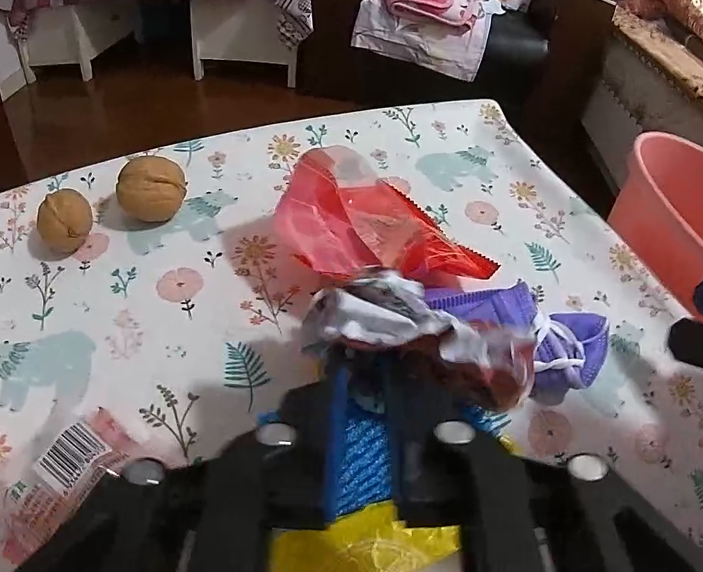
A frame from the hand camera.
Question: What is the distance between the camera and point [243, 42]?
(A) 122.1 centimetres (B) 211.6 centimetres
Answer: A

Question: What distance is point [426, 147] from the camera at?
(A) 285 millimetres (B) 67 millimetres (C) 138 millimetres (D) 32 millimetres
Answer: A

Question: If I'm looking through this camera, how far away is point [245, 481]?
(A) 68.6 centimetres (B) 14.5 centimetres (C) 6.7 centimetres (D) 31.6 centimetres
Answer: C

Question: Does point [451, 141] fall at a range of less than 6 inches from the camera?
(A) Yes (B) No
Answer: B

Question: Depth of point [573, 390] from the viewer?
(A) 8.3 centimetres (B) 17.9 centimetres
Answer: B

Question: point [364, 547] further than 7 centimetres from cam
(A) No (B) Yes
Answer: B

